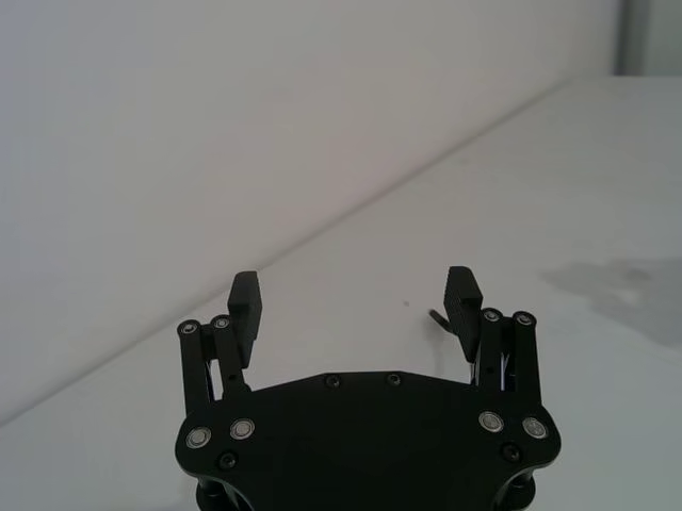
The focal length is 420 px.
Q1. Find the depth of the spot at pixel (69, 30). Report lengths in millimetres.
A1. The camera is 347 millimetres from the spot at pixel (69, 30).

Q2. Depth to the spot at pixel (422, 433), please. Report lengths in millimetres.
A2. Around 110 millimetres.

Q3. I need to know: is the spot at pixel (308, 137) nearer the camera than the spot at pixel (172, 171) is? Answer yes or no.
A3. no

Q4. Is it the spot at pixel (429, 254) or the spot at pixel (362, 410) that's farther from the camera?
A4. The spot at pixel (429, 254), I'd say.

Q5. Range to the spot at pixel (455, 258)? Report lengths in millimetres.
A5. About 477 millimetres.

Q6. how far is it the spot at pixel (69, 30) to the spot at pixel (308, 137)
Report lengths in millimetres.
A6. Roughly 258 millimetres.

